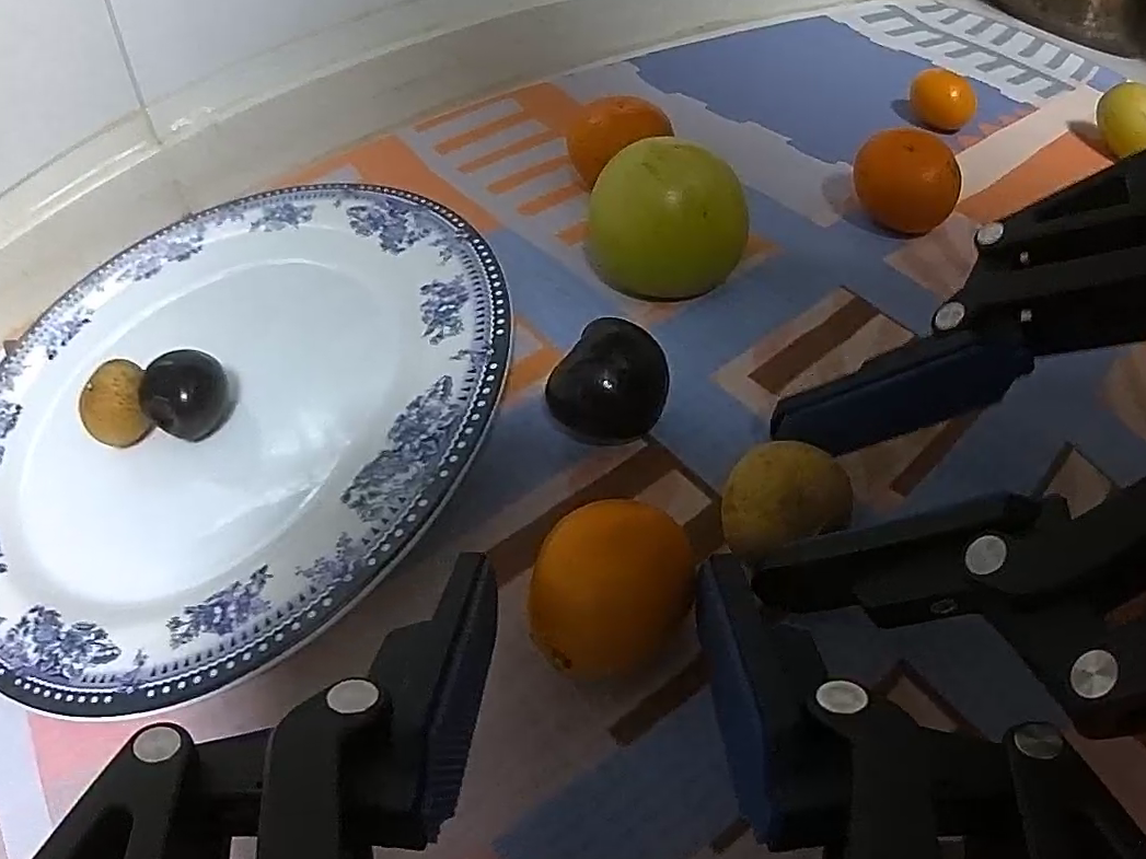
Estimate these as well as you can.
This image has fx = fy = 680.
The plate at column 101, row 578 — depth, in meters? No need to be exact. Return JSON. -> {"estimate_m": 0.14}
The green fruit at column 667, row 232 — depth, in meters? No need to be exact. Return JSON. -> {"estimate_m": 0.18}
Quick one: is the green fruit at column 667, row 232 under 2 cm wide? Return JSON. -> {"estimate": false}
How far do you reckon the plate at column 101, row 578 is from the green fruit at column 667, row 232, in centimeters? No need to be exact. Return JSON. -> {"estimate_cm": 18}
